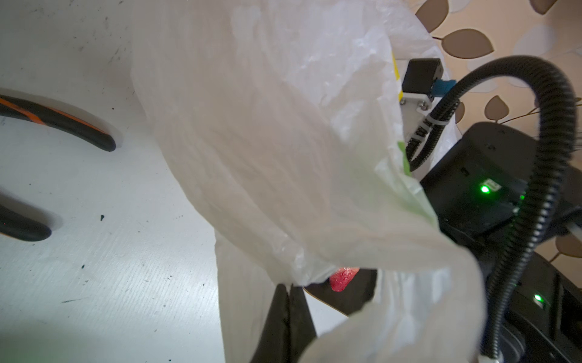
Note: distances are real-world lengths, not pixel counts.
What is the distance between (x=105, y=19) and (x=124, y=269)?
224 millimetres

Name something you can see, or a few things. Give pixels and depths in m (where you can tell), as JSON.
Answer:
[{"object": "counter", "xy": [94, 251], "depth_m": 0.189}, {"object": "plastic bag", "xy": [267, 141]}]

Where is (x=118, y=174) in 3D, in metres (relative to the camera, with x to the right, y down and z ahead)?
(-0.168, -0.006, 0.197)

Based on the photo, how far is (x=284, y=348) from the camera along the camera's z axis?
0.062m

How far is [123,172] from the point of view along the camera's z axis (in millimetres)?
199

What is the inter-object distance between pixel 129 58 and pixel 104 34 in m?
0.024

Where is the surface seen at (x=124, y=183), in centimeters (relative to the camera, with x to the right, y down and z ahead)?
(-16.4, 0.1, 20.0)

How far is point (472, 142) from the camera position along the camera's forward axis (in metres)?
0.123

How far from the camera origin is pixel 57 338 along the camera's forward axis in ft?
0.584

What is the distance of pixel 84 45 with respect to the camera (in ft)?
0.596

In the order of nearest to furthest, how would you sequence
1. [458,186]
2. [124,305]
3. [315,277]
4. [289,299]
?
[289,299] < [315,277] < [458,186] < [124,305]

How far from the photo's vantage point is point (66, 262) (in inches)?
7.06

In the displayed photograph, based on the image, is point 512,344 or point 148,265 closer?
point 512,344

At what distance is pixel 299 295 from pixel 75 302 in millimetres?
230

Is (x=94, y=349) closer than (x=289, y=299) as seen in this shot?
No

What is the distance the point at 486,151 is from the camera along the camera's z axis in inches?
4.70

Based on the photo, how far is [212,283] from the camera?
0.825 feet

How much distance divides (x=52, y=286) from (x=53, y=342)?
1.82 inches
